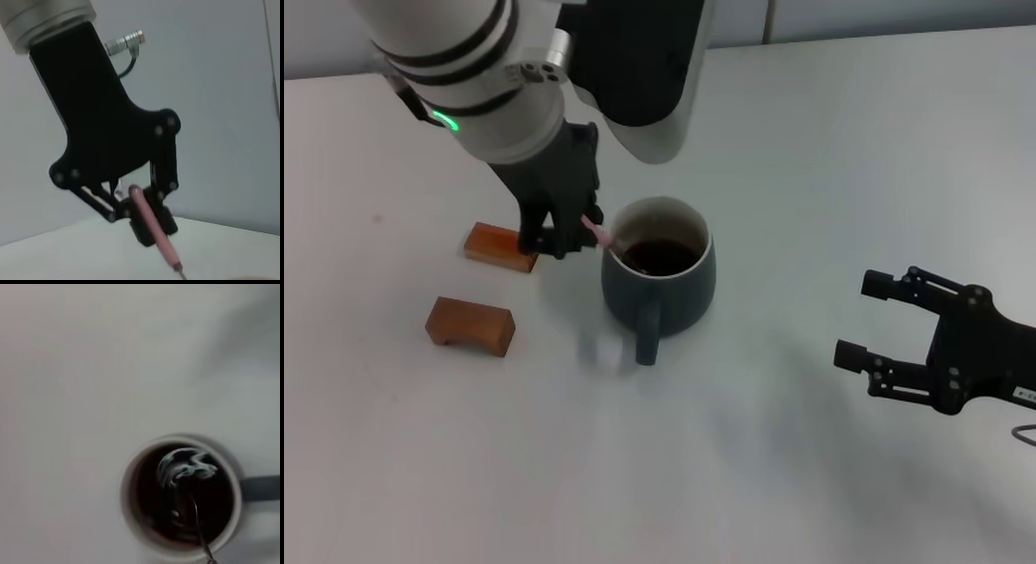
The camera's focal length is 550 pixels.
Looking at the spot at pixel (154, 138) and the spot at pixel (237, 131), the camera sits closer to the spot at pixel (154, 138).
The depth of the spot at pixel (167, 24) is 0.860 metres.
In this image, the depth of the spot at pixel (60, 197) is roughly 1.006 metres.
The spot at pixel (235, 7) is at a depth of 0.731 metres.
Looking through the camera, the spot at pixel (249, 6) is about 0.710 metres away.
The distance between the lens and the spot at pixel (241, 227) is 0.804 metres.
